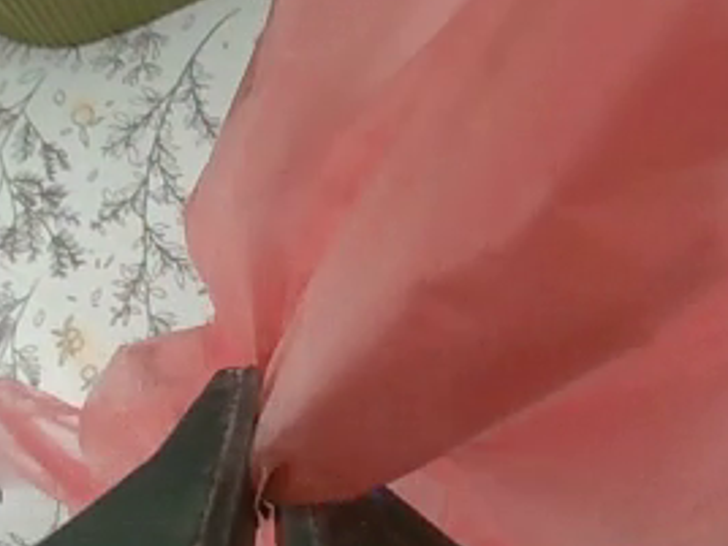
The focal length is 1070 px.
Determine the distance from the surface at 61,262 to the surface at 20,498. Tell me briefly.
9.1cm or so.

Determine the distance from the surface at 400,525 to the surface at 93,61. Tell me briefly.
38.0cm or so.

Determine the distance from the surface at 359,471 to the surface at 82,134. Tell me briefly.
34.8cm or so.

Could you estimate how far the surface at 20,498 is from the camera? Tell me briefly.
Estimated at 37.8cm.

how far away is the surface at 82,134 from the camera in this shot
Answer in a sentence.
Its depth is about 42.5cm.

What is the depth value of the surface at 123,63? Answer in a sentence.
That's 43.5cm.

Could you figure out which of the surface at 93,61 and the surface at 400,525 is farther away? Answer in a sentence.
The surface at 93,61 is the more distant one.

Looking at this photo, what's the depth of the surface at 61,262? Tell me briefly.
Approximately 40.7cm.

